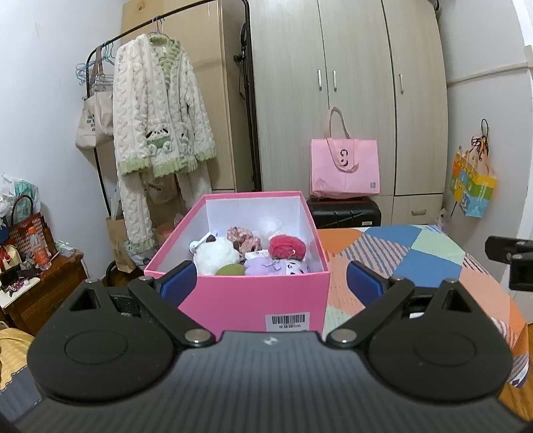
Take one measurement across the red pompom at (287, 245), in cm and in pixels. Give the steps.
Actual span ~ 3.8 cm
Opposite edges: (286, 259), (288, 235)
Span in the image = sqrt((288 - 286)**2 + (259 - 235)**2) = 24 px
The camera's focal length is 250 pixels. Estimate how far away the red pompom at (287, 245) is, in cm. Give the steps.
Depth = focal length * actual span / span in the image = 250 * 3.8 / 24 = 39.6 cm
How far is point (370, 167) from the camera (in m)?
1.050
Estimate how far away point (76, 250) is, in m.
0.798
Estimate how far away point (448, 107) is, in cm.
105.0
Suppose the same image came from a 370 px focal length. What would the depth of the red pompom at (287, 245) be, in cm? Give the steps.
Depth = focal length * actual span / span in the image = 370 * 3.8 / 24 = 58.6 cm
